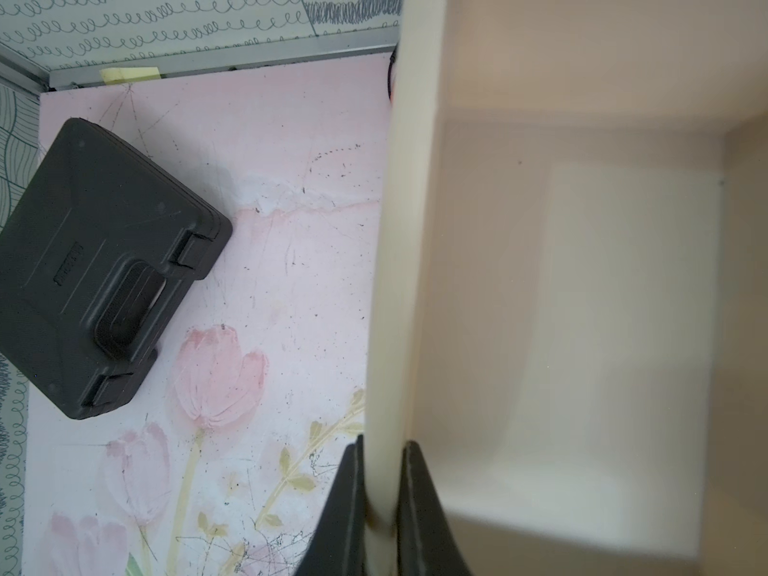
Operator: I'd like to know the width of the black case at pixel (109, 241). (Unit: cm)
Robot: 18.7 centimeters.
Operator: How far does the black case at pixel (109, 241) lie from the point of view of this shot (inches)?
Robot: 12.3 inches.
